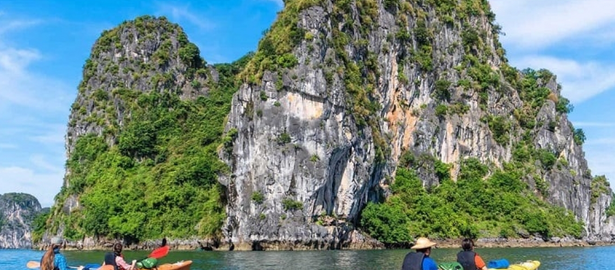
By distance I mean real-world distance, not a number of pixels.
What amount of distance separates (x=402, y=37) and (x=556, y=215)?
27.3m

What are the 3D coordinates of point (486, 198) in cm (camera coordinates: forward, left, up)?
(7046, -1999, -709)

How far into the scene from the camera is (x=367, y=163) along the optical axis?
193 feet

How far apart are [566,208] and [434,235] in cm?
2293

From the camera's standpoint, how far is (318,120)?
54.8 metres

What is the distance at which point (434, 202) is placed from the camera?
67.2 m

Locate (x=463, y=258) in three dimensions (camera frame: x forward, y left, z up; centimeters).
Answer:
(2034, -504, -398)

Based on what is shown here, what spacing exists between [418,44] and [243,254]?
4066cm

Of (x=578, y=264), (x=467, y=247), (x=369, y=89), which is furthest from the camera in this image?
(x=369, y=89)

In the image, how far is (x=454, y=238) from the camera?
2512 inches

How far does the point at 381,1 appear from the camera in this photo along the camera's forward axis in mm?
72421

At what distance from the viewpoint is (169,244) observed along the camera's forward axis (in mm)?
60008

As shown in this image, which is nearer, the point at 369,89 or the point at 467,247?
the point at 467,247

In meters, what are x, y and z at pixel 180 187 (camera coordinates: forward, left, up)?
(65.56, 13.21, -5.46)

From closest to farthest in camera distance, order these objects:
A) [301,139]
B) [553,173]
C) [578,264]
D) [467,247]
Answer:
[467,247], [578,264], [301,139], [553,173]

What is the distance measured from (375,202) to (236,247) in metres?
15.8

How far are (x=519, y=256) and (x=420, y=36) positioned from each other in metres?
38.2

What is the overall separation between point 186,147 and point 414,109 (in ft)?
88.4

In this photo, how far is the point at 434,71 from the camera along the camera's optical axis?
7608 cm

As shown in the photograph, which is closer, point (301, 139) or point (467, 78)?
point (301, 139)

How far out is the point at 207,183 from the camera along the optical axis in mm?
65867

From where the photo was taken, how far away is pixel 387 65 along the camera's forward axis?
232 feet

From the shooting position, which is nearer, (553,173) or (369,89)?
(369,89)
